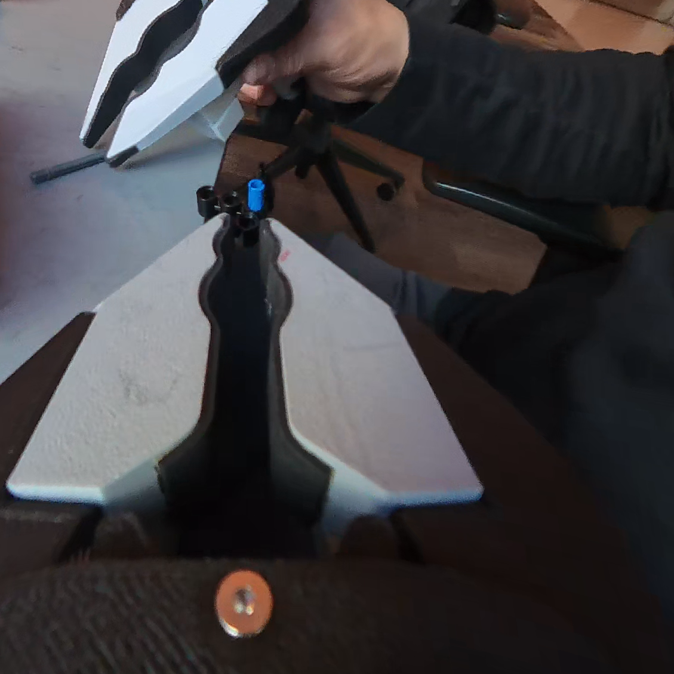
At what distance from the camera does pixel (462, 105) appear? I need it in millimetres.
approximately 316 millimetres
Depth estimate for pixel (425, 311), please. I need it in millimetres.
approximately 355 millimetres
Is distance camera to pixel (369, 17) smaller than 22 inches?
yes
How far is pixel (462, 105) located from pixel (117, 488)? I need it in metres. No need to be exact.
approximately 0.33 metres
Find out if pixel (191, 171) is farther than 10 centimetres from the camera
yes
